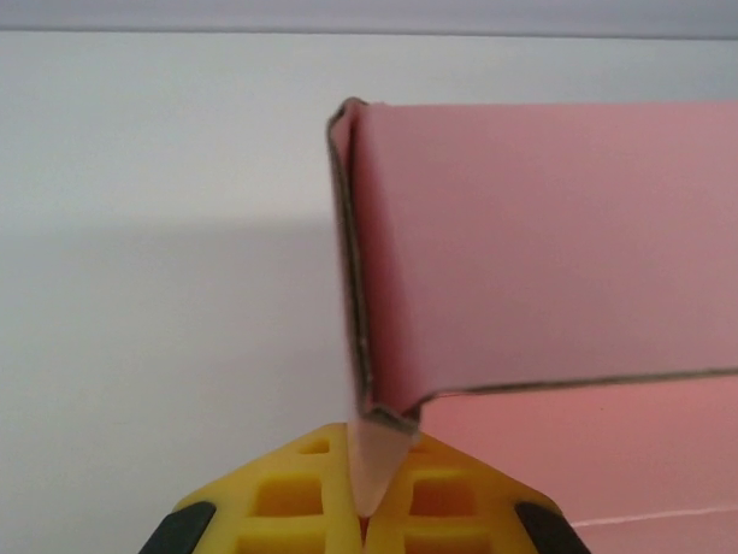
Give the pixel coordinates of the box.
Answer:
(550,242)

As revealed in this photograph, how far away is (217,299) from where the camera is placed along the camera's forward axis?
282 millimetres

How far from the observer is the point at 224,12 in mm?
470

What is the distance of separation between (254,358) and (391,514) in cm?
21.3

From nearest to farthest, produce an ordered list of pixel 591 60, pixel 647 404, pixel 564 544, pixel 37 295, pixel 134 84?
pixel 564 544, pixel 647 404, pixel 37 295, pixel 134 84, pixel 591 60

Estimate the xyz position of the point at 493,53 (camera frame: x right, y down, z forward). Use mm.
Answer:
(128, -231, 488)

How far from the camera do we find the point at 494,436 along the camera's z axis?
10.0 cm

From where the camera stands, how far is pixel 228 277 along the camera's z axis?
291 mm

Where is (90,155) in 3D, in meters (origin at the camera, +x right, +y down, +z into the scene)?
(-0.201, -0.087, 0.336)

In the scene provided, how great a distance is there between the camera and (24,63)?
38.8 cm

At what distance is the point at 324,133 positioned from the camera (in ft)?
1.253

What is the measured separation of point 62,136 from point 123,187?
73 millimetres

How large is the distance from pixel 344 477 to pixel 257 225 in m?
0.266

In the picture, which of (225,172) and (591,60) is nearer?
(225,172)

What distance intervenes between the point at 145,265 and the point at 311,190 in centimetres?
12.3

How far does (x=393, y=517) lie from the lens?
6.1cm

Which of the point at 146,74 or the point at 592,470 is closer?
the point at 592,470

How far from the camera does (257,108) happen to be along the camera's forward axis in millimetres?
389
